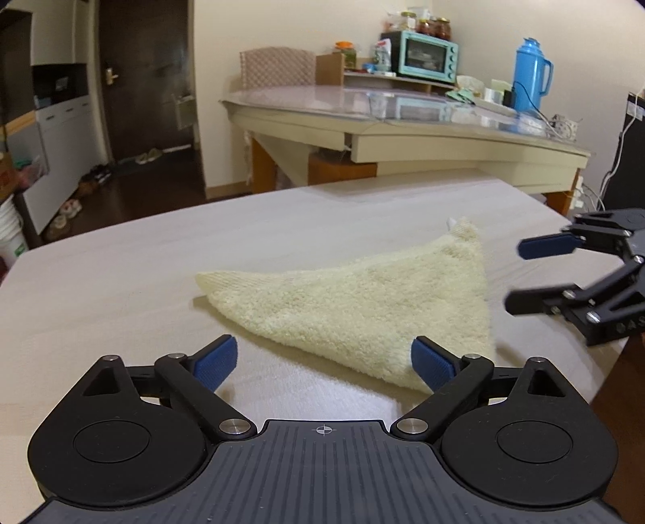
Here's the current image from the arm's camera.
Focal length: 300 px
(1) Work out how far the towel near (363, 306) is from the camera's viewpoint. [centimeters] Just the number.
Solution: 19.2
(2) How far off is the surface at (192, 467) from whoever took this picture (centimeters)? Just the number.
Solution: 4.5
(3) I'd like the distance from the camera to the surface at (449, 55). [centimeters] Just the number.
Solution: 147.1
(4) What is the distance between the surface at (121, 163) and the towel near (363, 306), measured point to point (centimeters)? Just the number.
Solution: 349.5
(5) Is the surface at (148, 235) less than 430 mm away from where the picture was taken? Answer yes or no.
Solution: Yes
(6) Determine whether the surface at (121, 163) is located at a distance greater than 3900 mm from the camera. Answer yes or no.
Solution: No
